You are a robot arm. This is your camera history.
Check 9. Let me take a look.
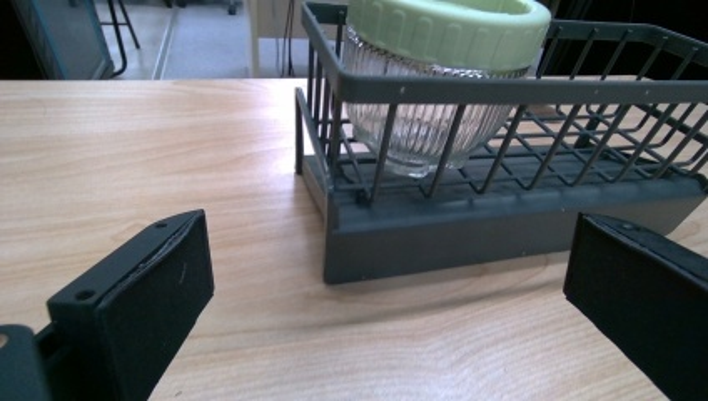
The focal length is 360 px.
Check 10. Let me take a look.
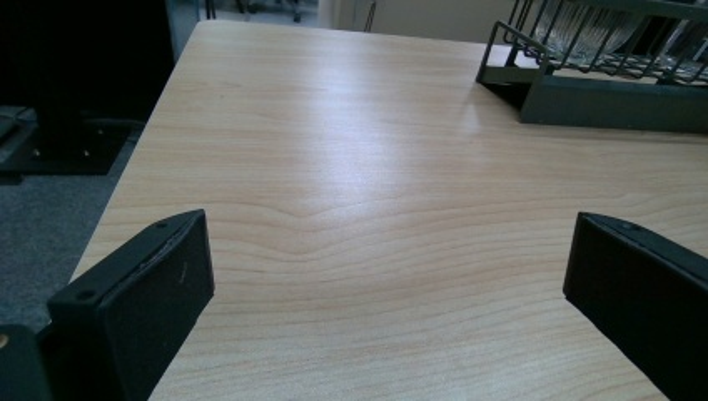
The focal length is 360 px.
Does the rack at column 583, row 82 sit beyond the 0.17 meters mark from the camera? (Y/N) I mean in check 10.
Y
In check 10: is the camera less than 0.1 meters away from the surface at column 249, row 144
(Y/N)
N
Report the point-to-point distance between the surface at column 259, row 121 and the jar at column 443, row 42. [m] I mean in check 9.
About 0.19 meters
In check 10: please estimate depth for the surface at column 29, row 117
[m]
About 1.26 meters
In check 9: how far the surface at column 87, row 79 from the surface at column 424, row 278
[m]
About 1.61 meters
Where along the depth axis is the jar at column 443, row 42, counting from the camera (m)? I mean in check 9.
About 0.12 meters
